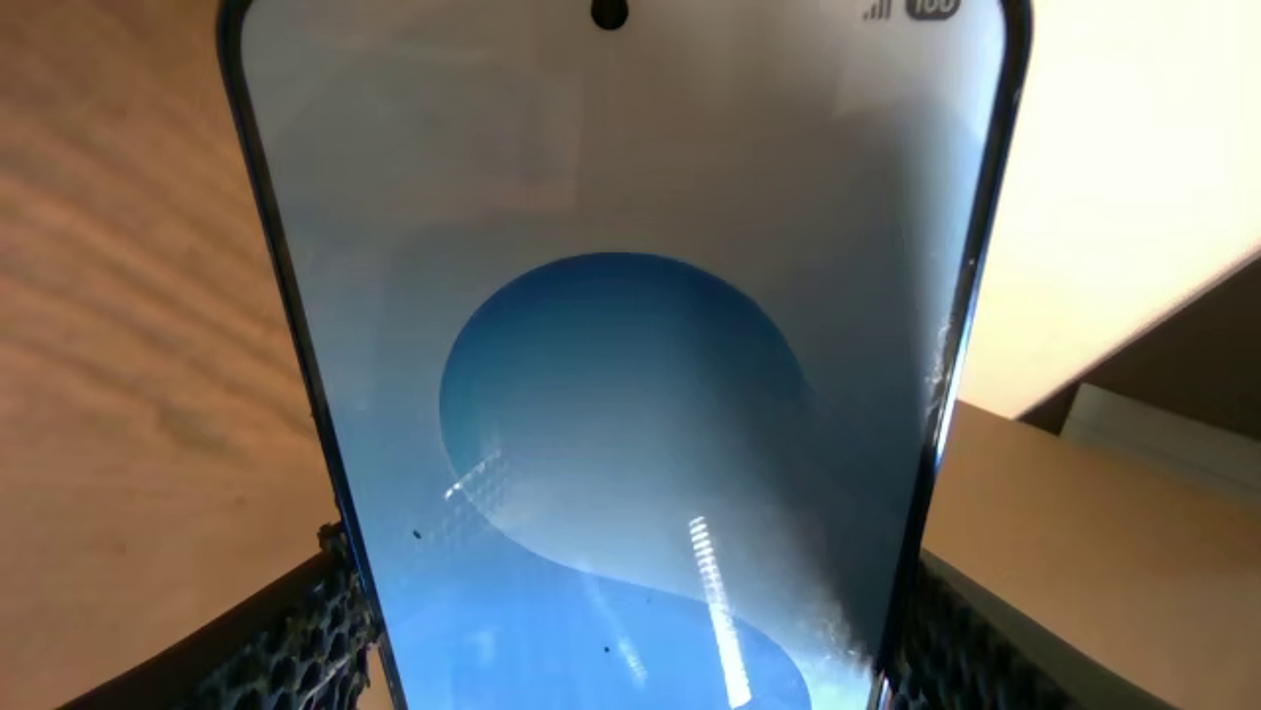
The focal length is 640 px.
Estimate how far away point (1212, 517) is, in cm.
77.3
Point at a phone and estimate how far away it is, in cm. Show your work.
Location: (627, 208)
Edges: (300, 355), (958, 355)
Size in the image = 958 − 300 = 658 px
Actual size ≈ 7.6 cm
Distance = focal length × actual size ÷ size in the image = 640 × 7.6 ÷ 658 = 7.4 cm
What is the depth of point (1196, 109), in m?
0.334
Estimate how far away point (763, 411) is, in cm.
7.6
